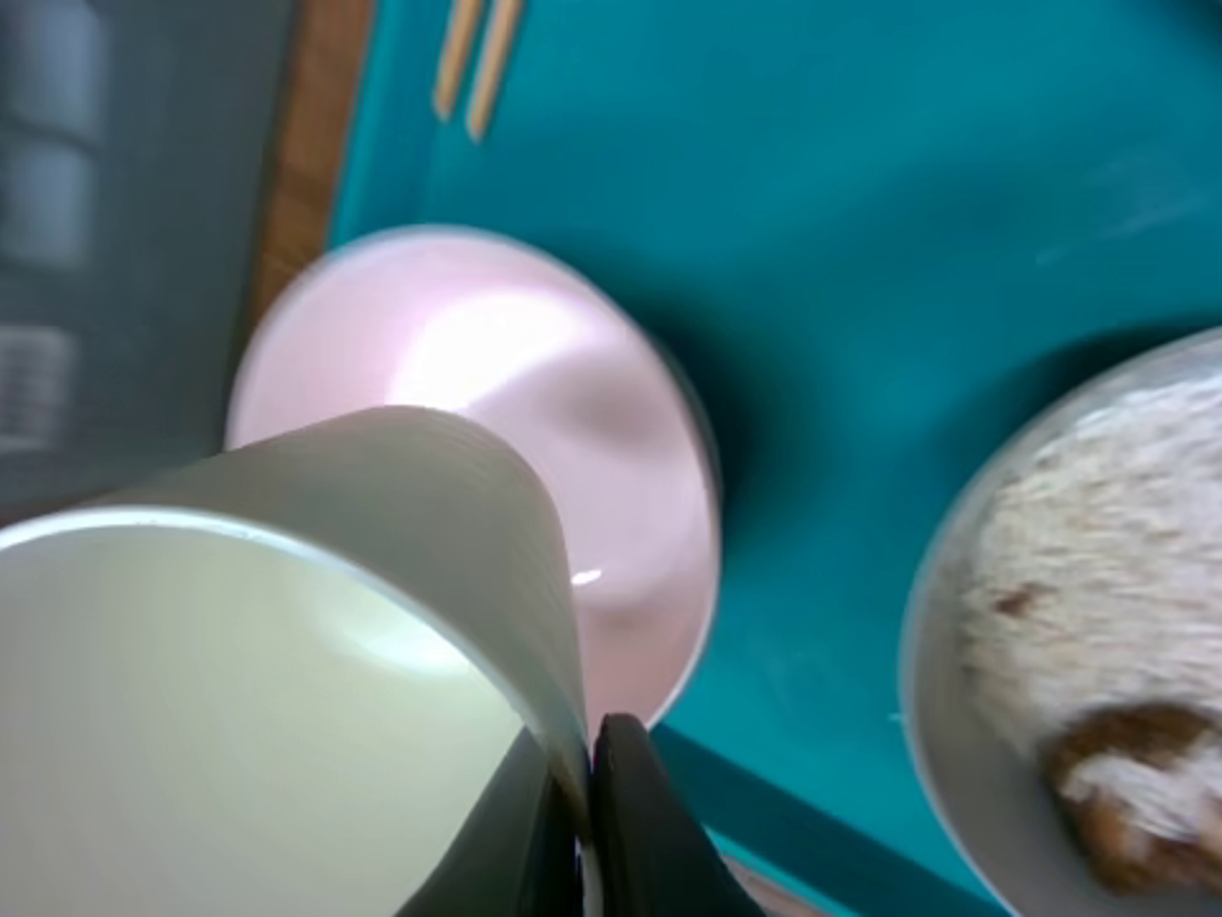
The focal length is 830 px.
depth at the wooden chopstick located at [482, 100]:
20.2cm
